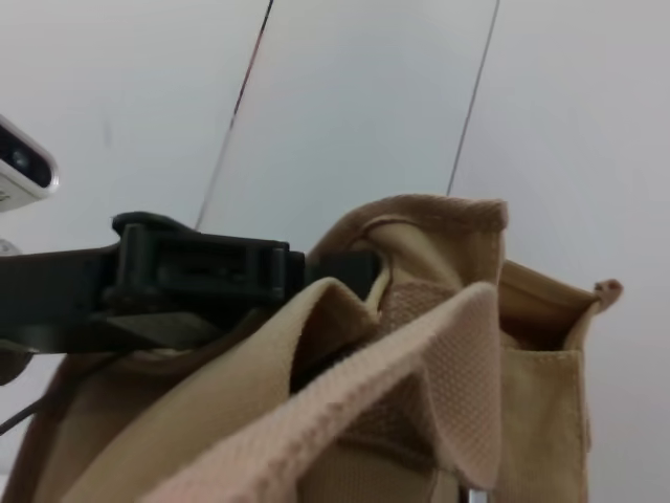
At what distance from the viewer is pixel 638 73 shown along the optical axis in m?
0.591

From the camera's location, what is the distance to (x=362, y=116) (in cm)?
78.9

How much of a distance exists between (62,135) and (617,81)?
0.628 metres

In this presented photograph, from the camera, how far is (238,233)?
0.860 metres

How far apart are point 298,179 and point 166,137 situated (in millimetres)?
203

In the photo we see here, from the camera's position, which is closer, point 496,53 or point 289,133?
point 496,53

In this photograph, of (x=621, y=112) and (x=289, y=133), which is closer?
(x=621, y=112)

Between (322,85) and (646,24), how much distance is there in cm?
39.9

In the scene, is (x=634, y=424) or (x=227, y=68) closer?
(x=634, y=424)

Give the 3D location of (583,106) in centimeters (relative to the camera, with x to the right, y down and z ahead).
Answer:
(23.2, -14.1, 61.5)

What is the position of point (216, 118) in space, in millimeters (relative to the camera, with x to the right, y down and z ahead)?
(-183, -195, 923)

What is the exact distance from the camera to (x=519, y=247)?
605 millimetres

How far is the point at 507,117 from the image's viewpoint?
66.5cm

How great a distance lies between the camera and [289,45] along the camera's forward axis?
0.917 metres

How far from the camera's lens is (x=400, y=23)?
803mm

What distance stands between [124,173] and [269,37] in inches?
11.96

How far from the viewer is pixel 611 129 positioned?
23.18 inches

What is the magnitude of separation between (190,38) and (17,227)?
0.342m

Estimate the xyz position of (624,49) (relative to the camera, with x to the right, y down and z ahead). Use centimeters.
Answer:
(26.8, -19.3, 60.7)

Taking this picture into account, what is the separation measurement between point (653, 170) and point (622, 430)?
222 mm

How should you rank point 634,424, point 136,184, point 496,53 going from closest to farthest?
point 634,424
point 496,53
point 136,184

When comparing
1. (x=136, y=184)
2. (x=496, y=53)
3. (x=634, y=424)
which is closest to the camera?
(x=634, y=424)

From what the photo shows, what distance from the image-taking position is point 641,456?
0.481 metres
